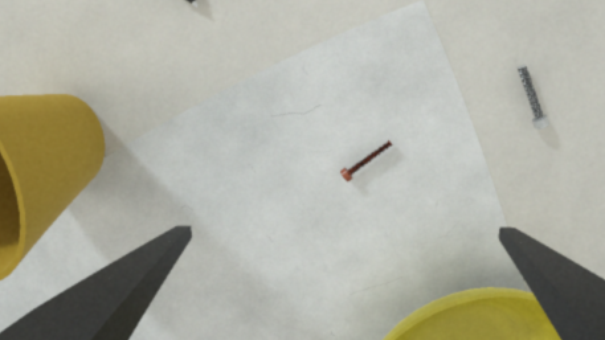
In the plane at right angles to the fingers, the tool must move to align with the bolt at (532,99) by 10.4 centimetres right and 2.8 centimetres up.
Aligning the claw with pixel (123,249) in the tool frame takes 14.1 centimetres left and 6.2 centimetres down.
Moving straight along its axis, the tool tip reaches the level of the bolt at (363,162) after 10.8 centimetres.
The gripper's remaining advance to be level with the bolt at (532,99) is 11.0 centimetres.
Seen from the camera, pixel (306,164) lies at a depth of 23.7 centimetres.
